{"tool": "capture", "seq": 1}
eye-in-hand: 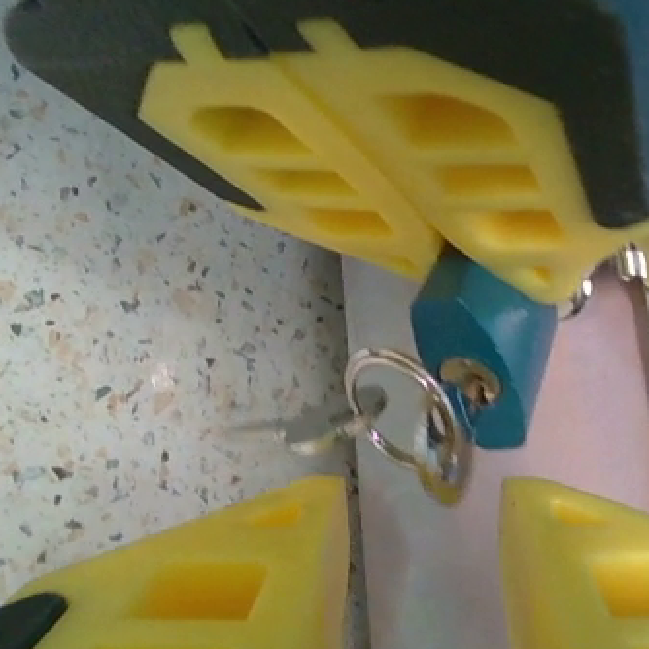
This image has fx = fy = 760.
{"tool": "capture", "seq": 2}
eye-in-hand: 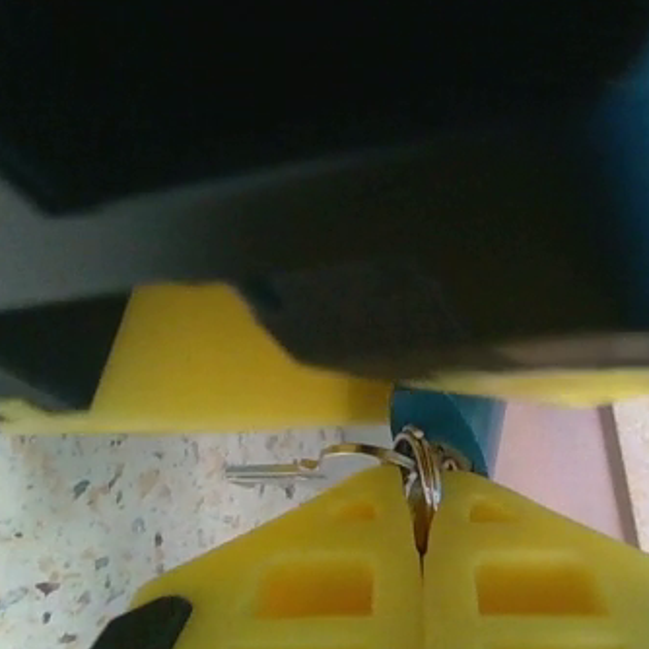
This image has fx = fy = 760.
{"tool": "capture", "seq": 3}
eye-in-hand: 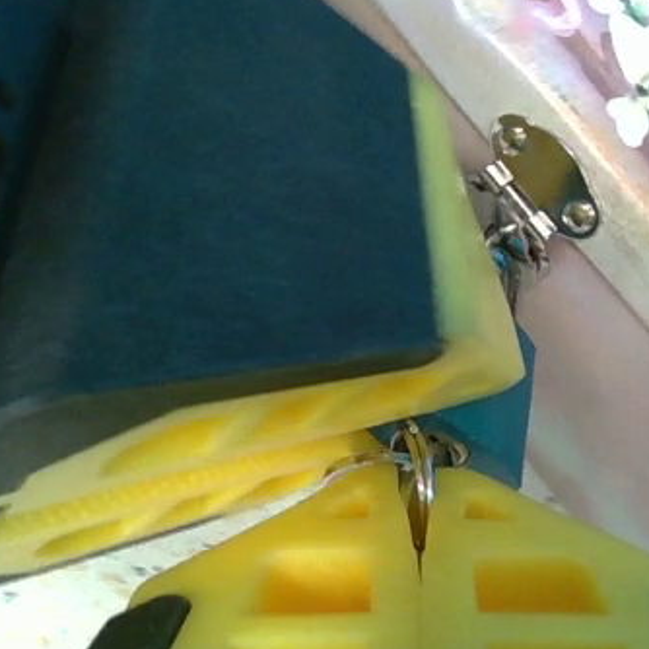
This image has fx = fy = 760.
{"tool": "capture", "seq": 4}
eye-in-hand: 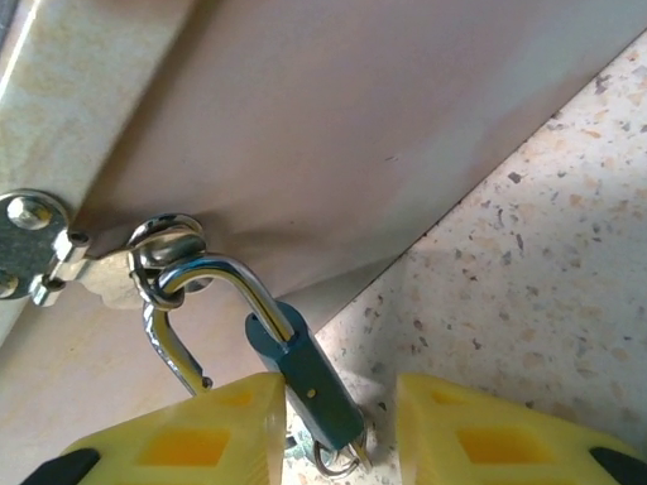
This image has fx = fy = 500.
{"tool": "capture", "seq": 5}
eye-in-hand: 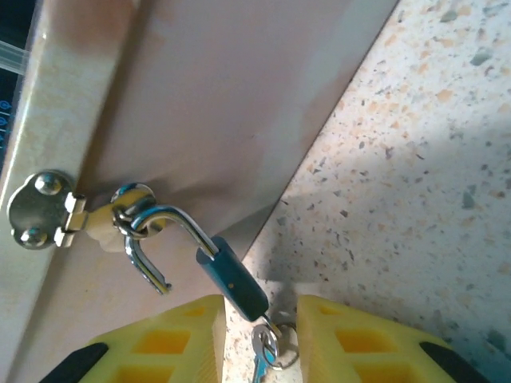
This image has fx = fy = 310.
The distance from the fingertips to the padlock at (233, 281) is 1.3 centimetres.
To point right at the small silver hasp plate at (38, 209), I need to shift 5.4 centimetres left and 3.6 centimetres up.
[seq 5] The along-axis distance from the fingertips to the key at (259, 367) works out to 0.6 centimetres.
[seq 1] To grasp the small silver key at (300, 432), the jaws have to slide left.
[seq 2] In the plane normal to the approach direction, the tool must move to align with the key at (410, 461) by 0.2 centimetres left and 0.7 centimetres up.
